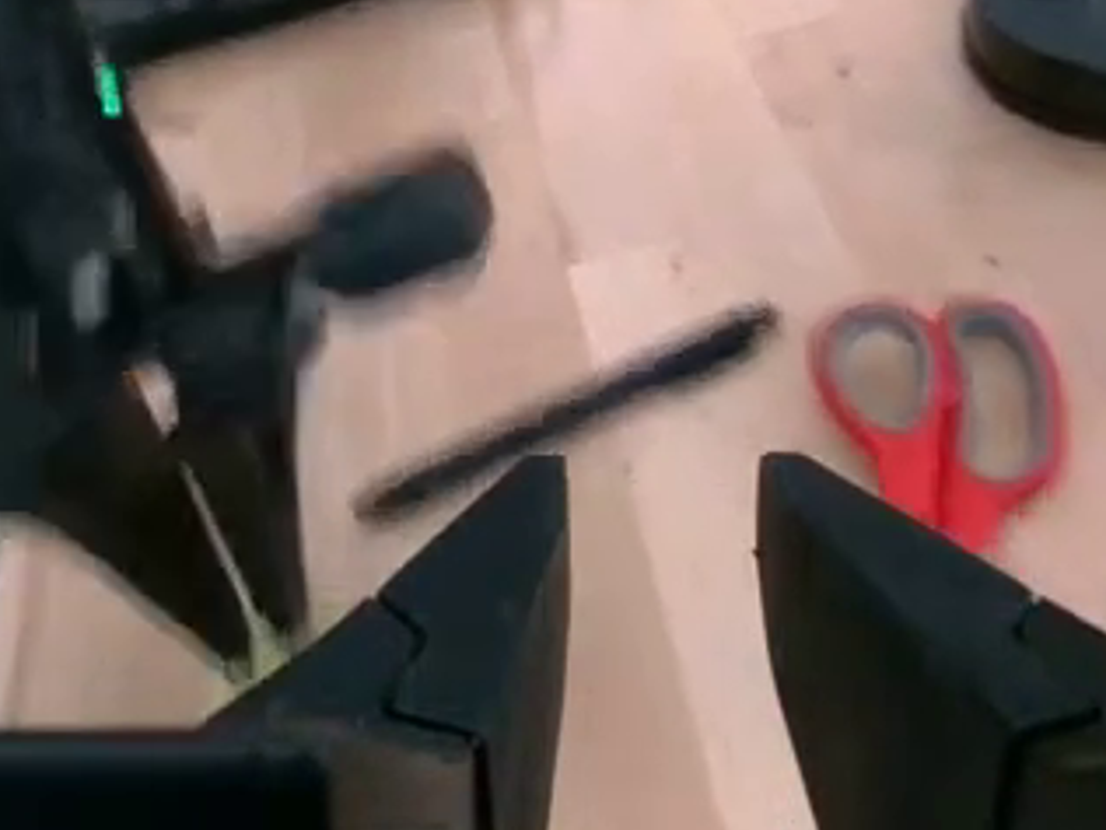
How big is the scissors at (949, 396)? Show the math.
Actual span: about 7.0 cm
Edge pixels: (890, 301), (1018, 506)
Span in pixels = sqrt((1018 - 890)^2 + (506 - 301)^2) = 242 px
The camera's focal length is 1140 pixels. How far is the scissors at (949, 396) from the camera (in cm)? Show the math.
Depth = focal length * actual span / span in pixels = 1140 * 7.0 / 242 = 33.0 cm
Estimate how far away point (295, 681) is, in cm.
6.4
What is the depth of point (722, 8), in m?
0.484
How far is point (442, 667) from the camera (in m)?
0.065
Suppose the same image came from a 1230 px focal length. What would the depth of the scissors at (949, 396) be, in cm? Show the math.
Depth = focal length * actual span / span in pixels = 1230 * 7.0 / 242 = 35.6 cm
